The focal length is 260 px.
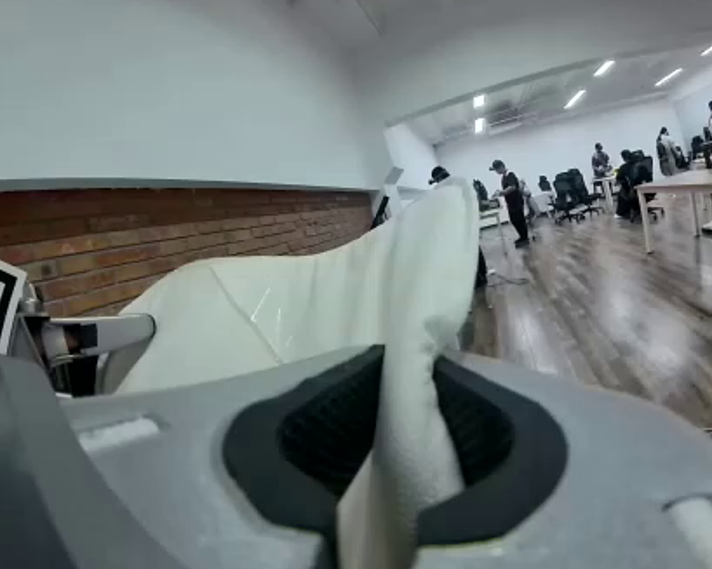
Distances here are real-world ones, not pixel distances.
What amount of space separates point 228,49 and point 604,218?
20.085 feet

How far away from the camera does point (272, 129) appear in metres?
1.274

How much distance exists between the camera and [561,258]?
289.7cm

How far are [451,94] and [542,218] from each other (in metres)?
4.475

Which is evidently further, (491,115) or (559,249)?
(491,115)

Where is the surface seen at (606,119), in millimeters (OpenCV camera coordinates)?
(5097, -3097, 3186)

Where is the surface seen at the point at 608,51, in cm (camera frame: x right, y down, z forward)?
(240.8, -210.2, 116.1)

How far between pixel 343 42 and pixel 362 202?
1.804 metres

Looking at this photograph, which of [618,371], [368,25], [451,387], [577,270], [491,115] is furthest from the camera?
[491,115]

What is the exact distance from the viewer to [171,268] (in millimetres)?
941

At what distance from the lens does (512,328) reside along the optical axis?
1979 millimetres

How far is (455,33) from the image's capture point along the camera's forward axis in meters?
1.748

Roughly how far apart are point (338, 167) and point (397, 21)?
196.5 cm

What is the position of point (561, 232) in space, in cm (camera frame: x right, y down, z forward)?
(387.0, -81.5, 403.3)

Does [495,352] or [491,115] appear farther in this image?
[491,115]

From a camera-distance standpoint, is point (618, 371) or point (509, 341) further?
point (509, 341)

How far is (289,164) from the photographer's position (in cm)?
139.8

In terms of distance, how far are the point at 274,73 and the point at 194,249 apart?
3.791 feet

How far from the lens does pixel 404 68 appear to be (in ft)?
6.884

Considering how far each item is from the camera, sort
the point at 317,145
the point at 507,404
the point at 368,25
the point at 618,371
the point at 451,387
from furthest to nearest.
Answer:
the point at 368,25 > the point at 317,145 > the point at 618,371 > the point at 451,387 > the point at 507,404

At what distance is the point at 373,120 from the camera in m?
2.420

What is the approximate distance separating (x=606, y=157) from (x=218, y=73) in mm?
6485

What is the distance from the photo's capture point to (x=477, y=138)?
456.6 cm
